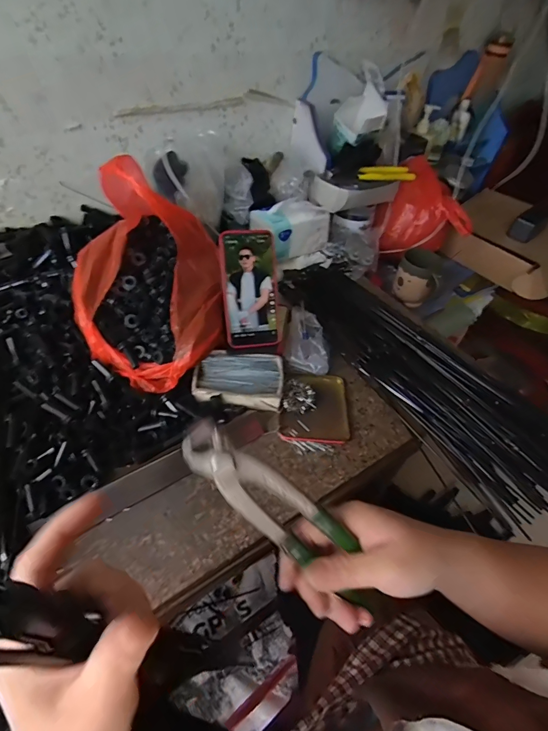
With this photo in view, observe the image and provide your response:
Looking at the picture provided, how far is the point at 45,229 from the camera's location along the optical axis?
66.6 centimetres

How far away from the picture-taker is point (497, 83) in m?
1.03

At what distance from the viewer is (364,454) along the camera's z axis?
20.75 inches

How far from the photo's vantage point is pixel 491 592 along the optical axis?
10.60 inches

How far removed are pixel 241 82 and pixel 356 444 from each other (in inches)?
28.54

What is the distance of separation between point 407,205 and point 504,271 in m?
0.30

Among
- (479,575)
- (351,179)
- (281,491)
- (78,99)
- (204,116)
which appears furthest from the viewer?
(351,179)

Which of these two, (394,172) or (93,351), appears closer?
(93,351)

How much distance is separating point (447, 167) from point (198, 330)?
1.07m

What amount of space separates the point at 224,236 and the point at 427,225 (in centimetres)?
56.7

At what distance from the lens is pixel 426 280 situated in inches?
31.90

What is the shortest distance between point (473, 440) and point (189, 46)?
2.597ft

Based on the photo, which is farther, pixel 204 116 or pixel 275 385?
pixel 204 116

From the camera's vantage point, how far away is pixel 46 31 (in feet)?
1.80

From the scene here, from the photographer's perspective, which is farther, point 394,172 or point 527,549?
point 394,172

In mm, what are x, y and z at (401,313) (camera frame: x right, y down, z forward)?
(252, -103, 745)

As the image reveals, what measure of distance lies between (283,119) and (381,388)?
0.66 metres

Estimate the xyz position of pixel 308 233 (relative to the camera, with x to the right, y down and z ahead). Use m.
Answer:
(0.071, -0.272, 0.780)

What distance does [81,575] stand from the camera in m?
0.20

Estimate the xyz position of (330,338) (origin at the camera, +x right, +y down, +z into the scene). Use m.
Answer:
(0.100, -0.049, 0.675)

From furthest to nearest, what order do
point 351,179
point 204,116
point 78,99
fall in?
point 351,179
point 204,116
point 78,99

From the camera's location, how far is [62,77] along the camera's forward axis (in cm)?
58.9

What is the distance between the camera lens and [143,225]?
1.938 feet
